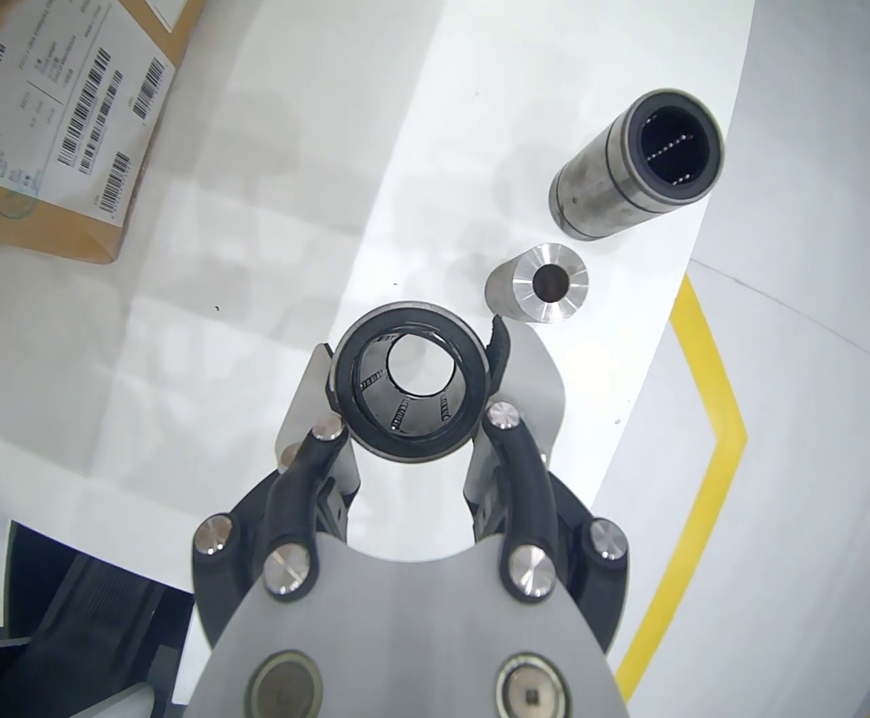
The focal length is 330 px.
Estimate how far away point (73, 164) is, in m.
0.135
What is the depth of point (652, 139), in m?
0.148
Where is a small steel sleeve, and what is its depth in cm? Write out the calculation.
Position in the image: (537, 289)
Opposite edges: (520, 253), (555, 322)
Apparent size = √((555 − 520)² + (322 − 253)²) = 77 px
True size ≈ 3.6 cm
Depth = focal length × true size ÷ apparent size = 330 × 3.6 ÷ 77 = 15.4 cm
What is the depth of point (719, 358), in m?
0.837
